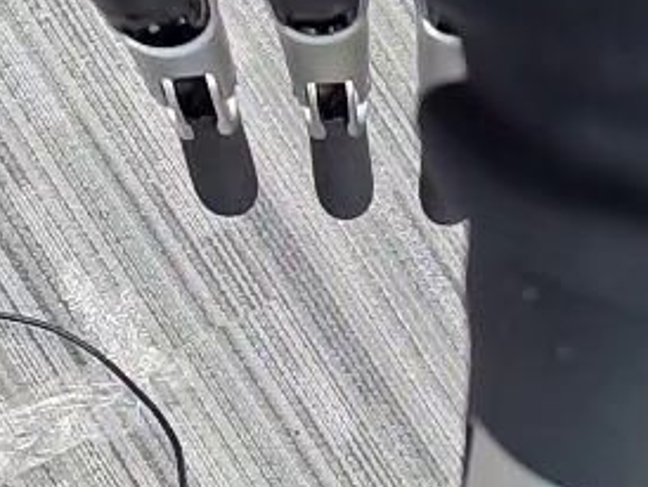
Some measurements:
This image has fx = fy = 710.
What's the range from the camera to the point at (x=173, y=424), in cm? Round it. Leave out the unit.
57

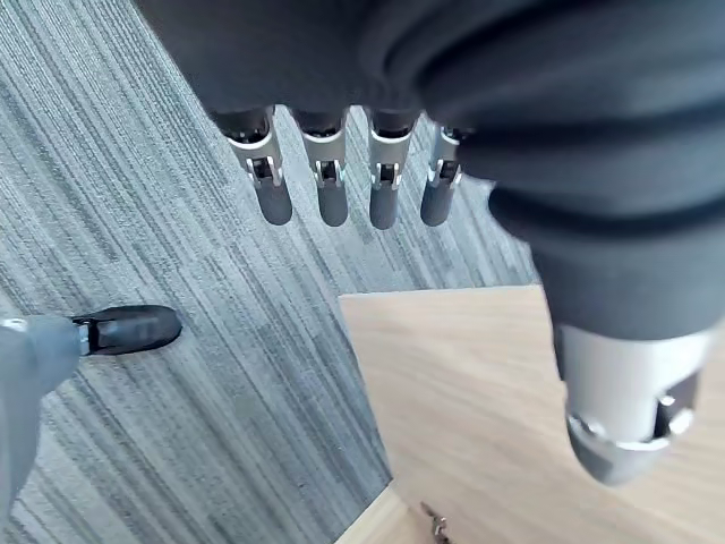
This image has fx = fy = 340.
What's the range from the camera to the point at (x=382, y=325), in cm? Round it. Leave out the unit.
50

